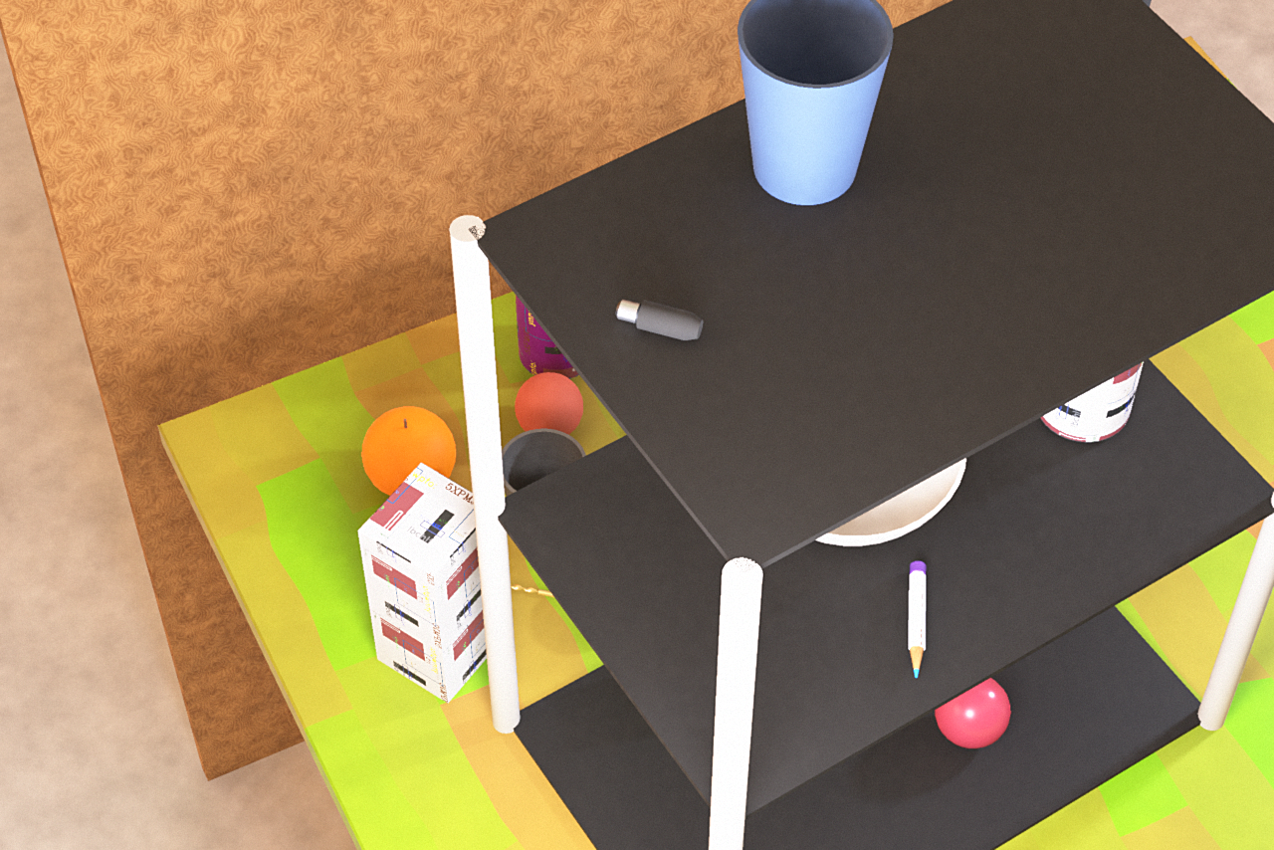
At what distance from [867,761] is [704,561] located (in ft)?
1.029

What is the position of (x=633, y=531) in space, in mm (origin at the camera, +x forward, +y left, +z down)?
(1740, 2, 72)

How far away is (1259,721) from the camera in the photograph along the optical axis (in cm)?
198.6

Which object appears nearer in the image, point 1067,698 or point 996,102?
point 996,102

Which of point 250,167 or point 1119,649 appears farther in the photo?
point 250,167

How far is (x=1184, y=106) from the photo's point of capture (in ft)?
5.198

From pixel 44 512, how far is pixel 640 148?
1851mm

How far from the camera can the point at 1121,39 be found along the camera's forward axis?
5.313ft

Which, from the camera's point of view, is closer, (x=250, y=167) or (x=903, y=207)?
(x=903, y=207)

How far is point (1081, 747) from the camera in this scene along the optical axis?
6.450 feet

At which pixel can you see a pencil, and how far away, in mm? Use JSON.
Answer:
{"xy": [917, 613], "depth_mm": 1689}

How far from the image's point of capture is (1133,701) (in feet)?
6.531

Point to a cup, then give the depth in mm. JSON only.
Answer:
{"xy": [806, 118], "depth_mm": 1463}

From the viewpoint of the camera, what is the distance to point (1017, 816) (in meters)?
1.931

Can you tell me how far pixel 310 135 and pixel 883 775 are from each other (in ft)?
2.557

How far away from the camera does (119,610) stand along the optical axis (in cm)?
314.7

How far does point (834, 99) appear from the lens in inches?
57.01

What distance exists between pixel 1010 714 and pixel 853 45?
0.670 meters

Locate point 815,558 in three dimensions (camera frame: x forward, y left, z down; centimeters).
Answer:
(172.7, -12.0, 9.0)
